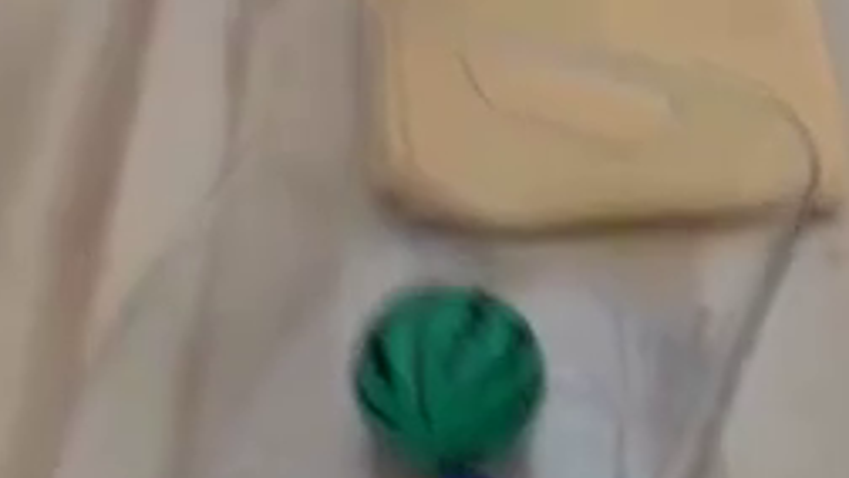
Query: Looking at the picture, what's the actual width of the green ball located at column 449, row 355, in centimeters? Return JSON.
Result: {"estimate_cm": 5.7}
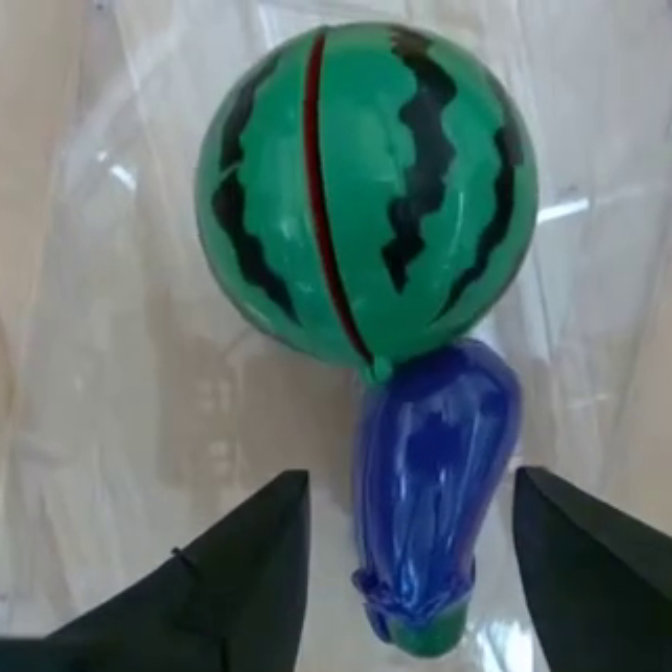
Query: Looking at the picture, what's the actual width of the round green toy watermelon located at column 367, row 166, in centimeters? Return JSON.
Result: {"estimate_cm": 5.5}
